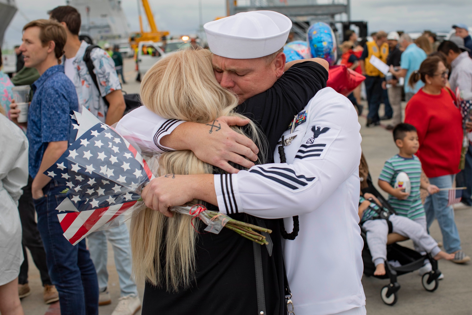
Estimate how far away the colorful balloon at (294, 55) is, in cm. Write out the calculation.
Edges: (285, 62), (303, 57)
True size: about 17.1 cm
Size in the image = sqrt((303 - 285)^2 + (62 - 57)^2) = 19 px
Focal length: about 400 px
Depth = focal length * true size / size in the image = 400 * 17.1 / 19 = 360.0 cm
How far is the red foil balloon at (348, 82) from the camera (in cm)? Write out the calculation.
Edges: (329, 66), (360, 83)
True size: about 29.1 cm
Size in the image = sqrt((360 - 329)^2 + (83 - 66)^2) = 35 px
Depth = focal length * true size / size in the image = 400 * 29.1 / 35 = 332.6 cm
